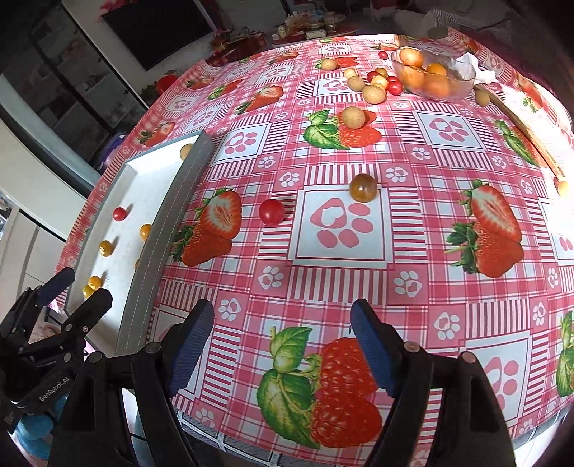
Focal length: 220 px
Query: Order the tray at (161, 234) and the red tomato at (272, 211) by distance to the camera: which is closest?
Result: The red tomato.
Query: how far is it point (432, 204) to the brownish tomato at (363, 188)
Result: My estimate is 59 mm.
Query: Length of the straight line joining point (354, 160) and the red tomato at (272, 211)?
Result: The distance is about 92 mm.
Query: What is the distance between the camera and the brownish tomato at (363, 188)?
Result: I'd estimate 150 mm.
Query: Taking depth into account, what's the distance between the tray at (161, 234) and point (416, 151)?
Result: ~260 mm
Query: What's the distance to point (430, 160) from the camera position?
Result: Estimated at 156 mm.
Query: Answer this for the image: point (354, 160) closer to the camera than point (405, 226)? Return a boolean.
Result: false
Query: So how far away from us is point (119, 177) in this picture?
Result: Its depth is about 309 mm.
